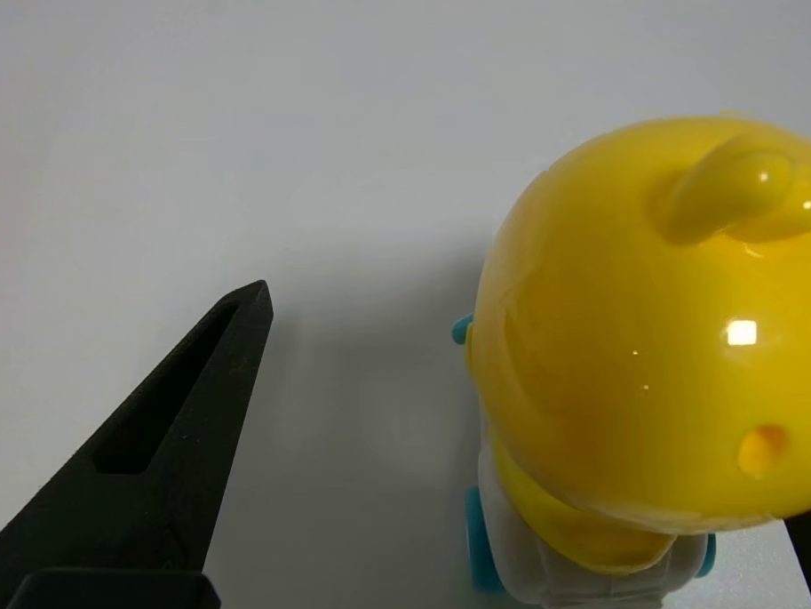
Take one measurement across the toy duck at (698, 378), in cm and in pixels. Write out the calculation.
Actual size ~ 5.2 cm
Opposite edges: (644, 122), (731, 529)
Apparent size = sqrt((731 - 644)**2 + (529 - 122)**2) = 416 px
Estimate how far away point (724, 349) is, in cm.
6.2
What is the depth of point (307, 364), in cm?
17.7
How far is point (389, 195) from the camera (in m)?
0.203
